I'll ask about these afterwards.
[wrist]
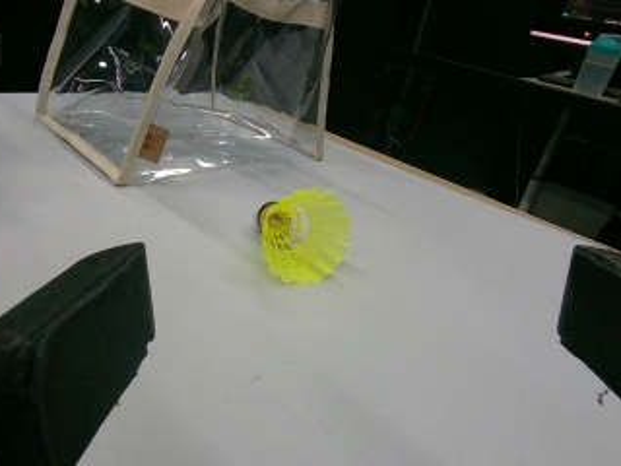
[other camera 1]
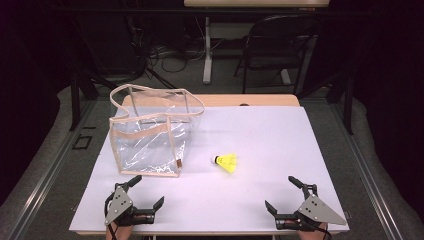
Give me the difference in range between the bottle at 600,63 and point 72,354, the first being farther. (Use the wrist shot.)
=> Approximately 103.2 cm
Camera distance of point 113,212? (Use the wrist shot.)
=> Approximately 32.4 cm
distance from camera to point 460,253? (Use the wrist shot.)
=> Approximately 36.3 cm
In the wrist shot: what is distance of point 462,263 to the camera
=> Approximately 35.0 cm
